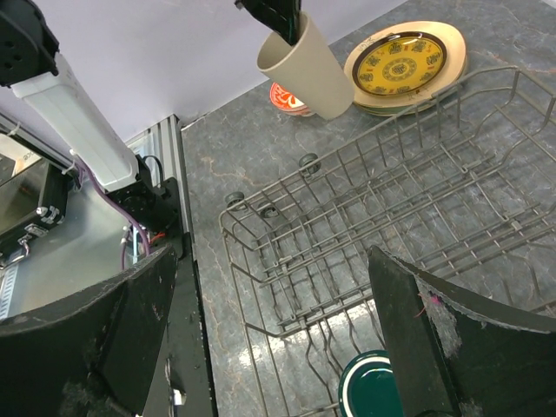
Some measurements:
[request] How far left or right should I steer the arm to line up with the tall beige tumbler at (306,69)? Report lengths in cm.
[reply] Should be 4.0 centimeters to the right.
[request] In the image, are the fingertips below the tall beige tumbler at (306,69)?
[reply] Yes.
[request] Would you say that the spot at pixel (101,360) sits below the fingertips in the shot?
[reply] Yes.
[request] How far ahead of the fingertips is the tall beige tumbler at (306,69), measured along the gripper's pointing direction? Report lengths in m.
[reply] Something like 0.318 meters.
